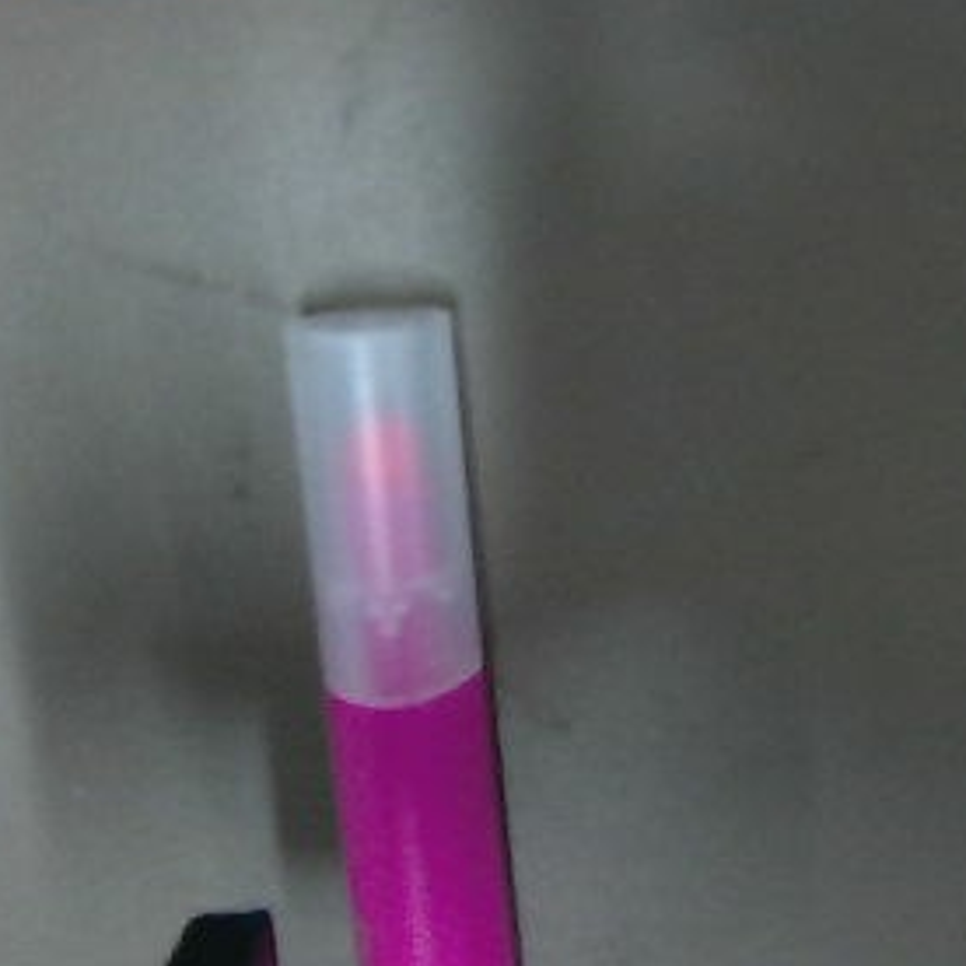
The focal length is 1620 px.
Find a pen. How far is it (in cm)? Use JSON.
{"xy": [372, 372], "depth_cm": 15.4}
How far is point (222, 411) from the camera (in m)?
0.16
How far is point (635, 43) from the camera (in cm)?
15.5
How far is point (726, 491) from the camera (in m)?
0.16
